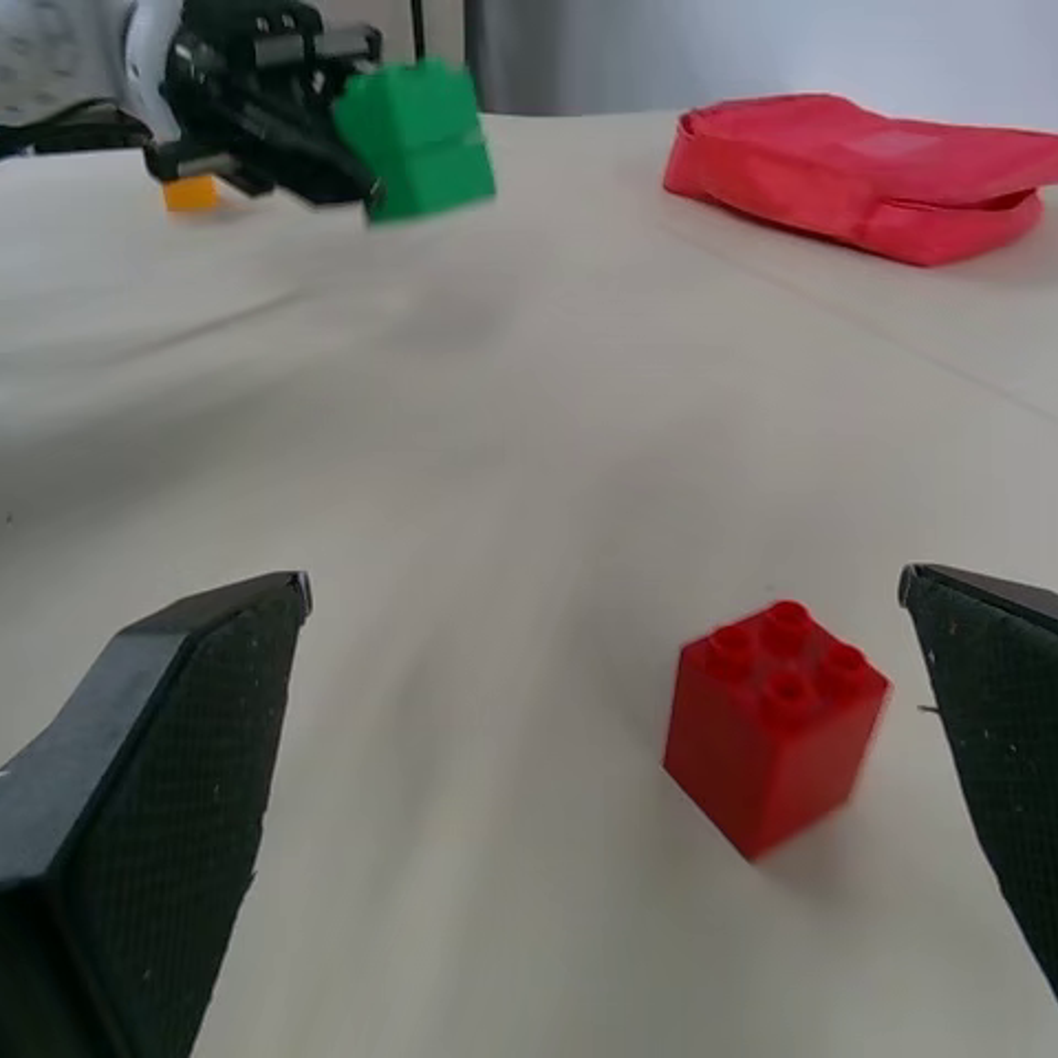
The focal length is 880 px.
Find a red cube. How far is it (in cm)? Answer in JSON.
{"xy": [779, 724], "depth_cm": 16.1}
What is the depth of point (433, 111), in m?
0.34
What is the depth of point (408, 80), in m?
0.32
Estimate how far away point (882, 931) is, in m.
0.16
